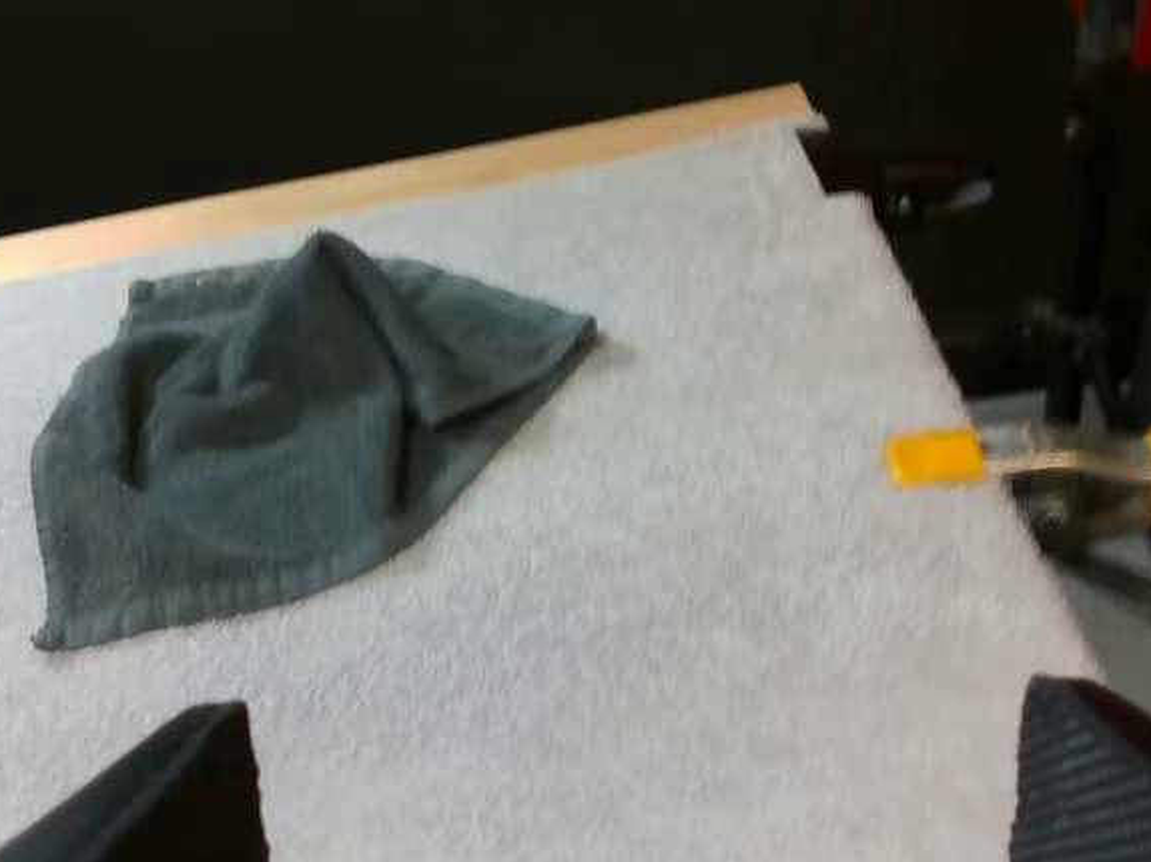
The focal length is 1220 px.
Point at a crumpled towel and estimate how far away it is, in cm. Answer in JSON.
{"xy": [271, 429], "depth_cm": 53.6}
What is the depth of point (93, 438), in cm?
53.1
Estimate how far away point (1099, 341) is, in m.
1.067
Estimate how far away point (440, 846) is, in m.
0.382
